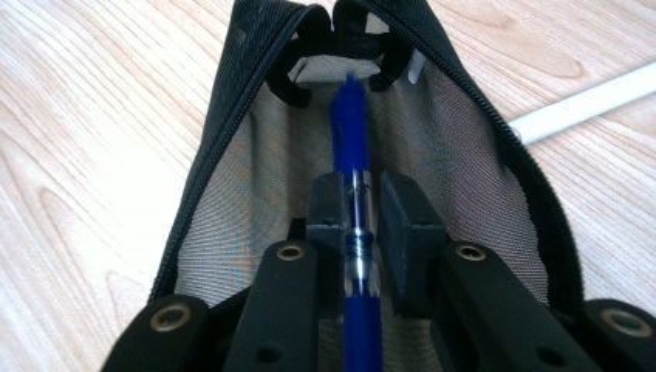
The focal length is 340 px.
**Question:** From the camera, how far is point x=192, y=37?
(1) 183 mm
(2) 270 mm
**Answer:** (1) 183 mm

**Question:** Would you say point x=379, y=30 or point x=160, y=304 is farther from the camera?
(1) point x=379, y=30
(2) point x=160, y=304
**Answer:** (1) point x=379, y=30

**Question:** What's the distance from my viewpoint to point x=471, y=27?
(1) 84 mm
(2) 120 mm
(3) 59 mm
(4) 171 mm
**Answer:** (4) 171 mm

**Question:** Distance, point x=379, y=30 to point x=87, y=196?
(1) 76 mm
(2) 158 mm
**Answer:** (2) 158 mm

